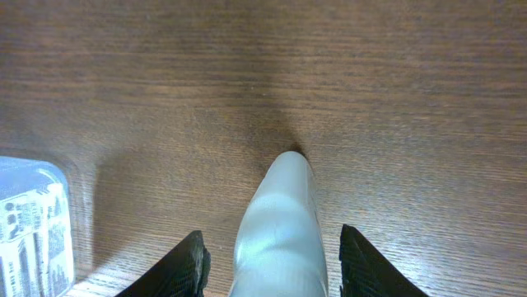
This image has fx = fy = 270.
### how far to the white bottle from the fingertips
18 mm

